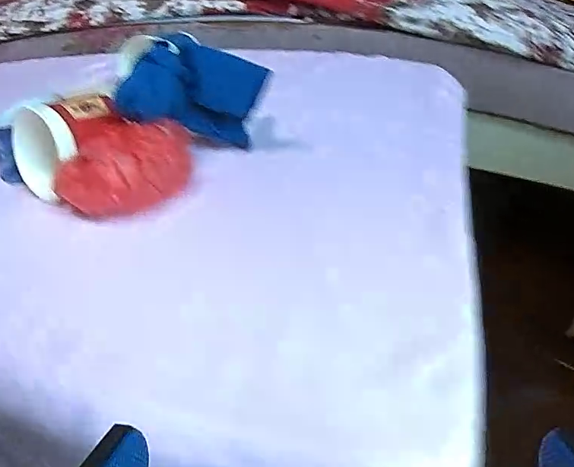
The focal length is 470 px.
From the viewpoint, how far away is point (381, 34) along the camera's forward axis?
0.611m

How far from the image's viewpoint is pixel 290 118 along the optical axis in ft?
1.359

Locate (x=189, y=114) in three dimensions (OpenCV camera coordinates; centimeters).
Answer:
(-7.5, -9.1, 34.3)

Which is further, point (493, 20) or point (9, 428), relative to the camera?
point (493, 20)

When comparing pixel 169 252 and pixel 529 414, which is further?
pixel 529 414

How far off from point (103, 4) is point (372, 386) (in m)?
0.772

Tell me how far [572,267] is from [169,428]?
1.014 meters

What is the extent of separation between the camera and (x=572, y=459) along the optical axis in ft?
0.252

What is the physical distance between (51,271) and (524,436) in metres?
0.679

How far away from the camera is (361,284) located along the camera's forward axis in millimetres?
239

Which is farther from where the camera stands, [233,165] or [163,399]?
[233,165]

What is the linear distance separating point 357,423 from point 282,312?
2.75 inches

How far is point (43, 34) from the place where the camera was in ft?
2.387

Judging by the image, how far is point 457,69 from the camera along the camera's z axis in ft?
2.009

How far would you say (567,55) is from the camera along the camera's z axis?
1.818 feet

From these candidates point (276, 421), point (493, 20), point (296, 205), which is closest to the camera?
point (276, 421)

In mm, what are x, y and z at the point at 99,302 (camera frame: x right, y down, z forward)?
(-102, 34, 236)

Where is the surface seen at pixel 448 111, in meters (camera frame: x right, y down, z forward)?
(0.158, -0.126, 0.440)

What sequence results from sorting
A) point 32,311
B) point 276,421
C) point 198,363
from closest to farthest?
point 276,421, point 198,363, point 32,311

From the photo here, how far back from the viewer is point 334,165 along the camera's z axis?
0.342 meters

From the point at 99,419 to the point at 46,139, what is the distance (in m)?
0.211

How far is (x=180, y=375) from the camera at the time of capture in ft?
0.648

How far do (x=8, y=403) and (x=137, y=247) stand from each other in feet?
0.391
